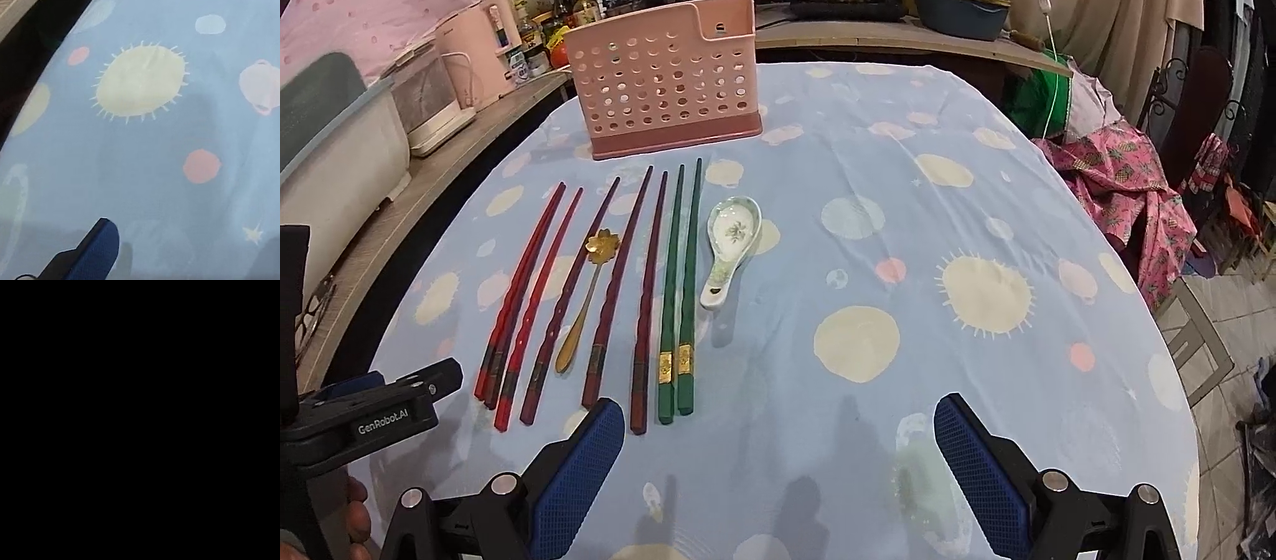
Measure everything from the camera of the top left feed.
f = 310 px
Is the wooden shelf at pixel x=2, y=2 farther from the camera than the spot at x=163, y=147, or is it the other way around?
the wooden shelf at pixel x=2, y=2
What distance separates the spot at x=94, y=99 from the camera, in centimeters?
around 20.5 centimeters
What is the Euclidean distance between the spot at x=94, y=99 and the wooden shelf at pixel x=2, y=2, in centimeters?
around 14.5 centimeters
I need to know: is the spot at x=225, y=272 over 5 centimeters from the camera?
yes
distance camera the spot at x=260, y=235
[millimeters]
around 132 millimeters
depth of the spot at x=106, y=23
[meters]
around 0.248 meters
